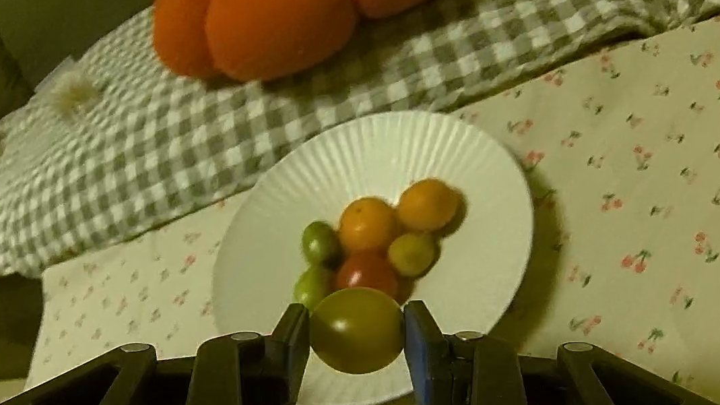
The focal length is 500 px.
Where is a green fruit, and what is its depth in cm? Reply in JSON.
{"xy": [411, 252], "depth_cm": 30.0}
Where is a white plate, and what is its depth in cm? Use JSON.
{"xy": [377, 155], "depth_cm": 36.0}
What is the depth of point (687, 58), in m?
0.302
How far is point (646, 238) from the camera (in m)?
0.259
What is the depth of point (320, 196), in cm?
36.7
